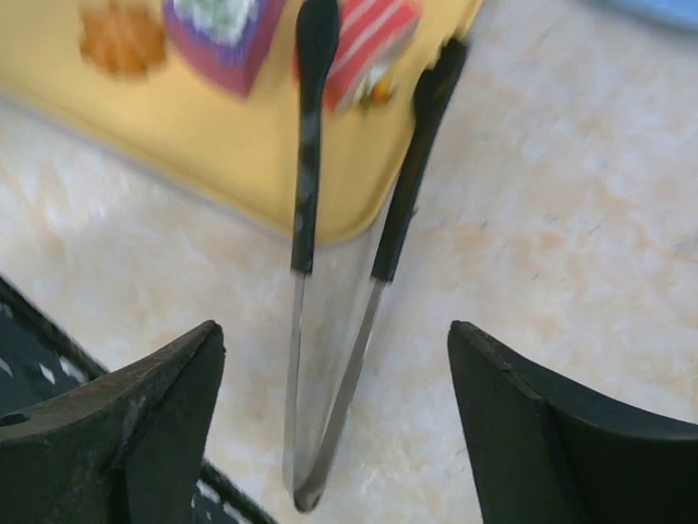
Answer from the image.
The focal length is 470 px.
In this photo, does pixel (380, 392) lie less than 400 mm from the point the shot was taken from?
yes
What's the range from the camera to pixel (85, 329)?
~229 mm
Compared with pixel (690, 266), is pixel (131, 295) farther from the camera?
no
how far away is pixel (245, 309) from the camera in this shot
~241 mm
